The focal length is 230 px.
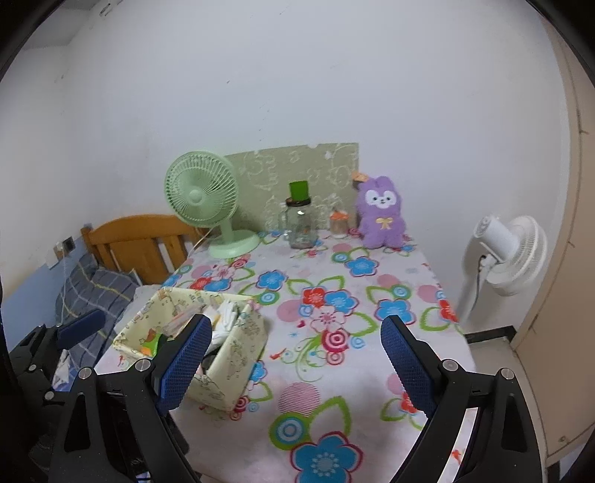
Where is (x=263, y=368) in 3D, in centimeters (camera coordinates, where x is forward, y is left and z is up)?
(32.8, 5.1, -17.9)

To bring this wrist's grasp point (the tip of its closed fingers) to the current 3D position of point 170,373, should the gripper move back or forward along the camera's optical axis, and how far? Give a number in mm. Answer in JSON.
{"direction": "back", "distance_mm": 64}

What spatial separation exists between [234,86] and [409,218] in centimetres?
73.2

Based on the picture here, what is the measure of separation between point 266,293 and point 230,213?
245mm

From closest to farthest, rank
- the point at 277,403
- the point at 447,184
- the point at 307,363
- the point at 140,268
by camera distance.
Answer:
the point at 277,403
the point at 307,363
the point at 447,184
the point at 140,268

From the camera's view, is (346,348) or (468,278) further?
(468,278)

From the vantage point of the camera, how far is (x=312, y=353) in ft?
1.134

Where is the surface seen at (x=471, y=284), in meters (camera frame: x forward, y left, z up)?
(0.779, -0.767, -0.130)

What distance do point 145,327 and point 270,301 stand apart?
0.259m

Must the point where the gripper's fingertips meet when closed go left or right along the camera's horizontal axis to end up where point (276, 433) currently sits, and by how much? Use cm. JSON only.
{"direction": "left", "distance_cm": 2.6}

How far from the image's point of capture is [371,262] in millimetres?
561

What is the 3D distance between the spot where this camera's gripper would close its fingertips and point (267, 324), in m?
0.307

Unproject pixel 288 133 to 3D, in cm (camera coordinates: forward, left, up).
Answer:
(63.8, 2.3, 37.4)

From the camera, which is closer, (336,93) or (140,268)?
(336,93)

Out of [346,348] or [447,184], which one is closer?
[346,348]

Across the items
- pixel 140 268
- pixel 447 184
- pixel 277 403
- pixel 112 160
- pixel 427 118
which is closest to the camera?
pixel 277 403

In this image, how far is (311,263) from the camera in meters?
0.590

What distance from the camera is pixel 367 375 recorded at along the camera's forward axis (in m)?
0.293

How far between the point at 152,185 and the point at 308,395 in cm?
92.8

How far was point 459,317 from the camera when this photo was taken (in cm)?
86.5

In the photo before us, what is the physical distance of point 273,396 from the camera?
0.281 metres

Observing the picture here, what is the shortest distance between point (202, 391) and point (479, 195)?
942 mm

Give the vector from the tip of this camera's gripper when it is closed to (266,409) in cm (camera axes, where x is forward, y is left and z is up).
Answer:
(13.3, 4.1, -17.8)

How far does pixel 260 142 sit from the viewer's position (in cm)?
66.3

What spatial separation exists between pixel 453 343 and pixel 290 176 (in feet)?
2.097

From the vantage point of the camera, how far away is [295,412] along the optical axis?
256 millimetres

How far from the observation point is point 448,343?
0.304 m
